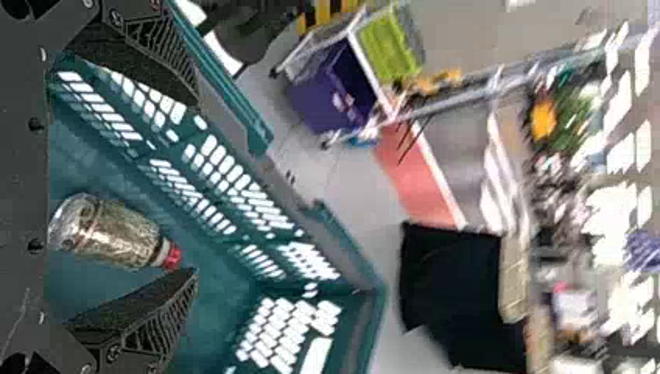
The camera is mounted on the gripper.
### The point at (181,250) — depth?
Around 483 millimetres

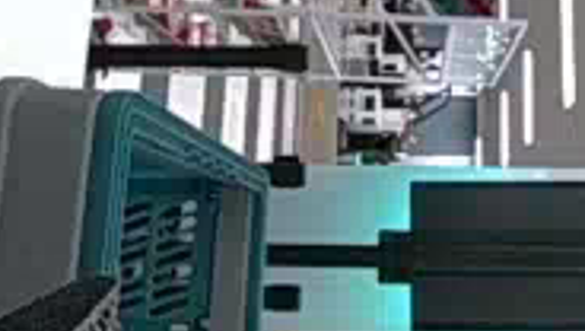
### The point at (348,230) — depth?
Around 2305 millimetres

